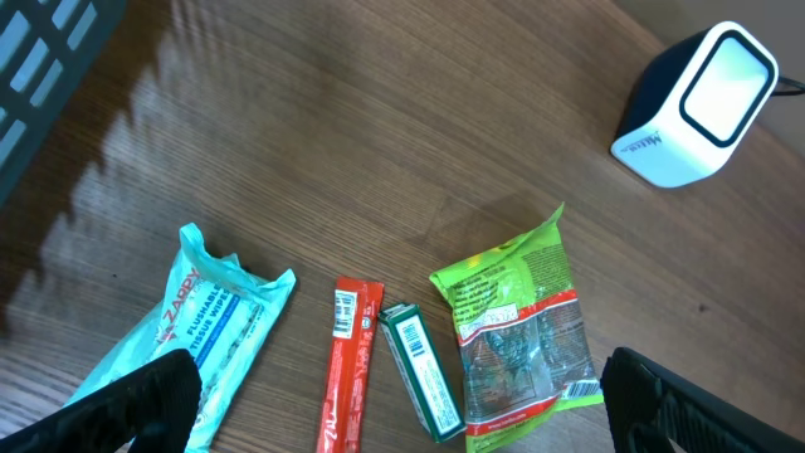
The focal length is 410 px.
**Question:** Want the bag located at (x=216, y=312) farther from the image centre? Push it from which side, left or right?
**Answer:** right

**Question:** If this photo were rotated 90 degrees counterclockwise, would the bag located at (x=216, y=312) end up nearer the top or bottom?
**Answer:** bottom

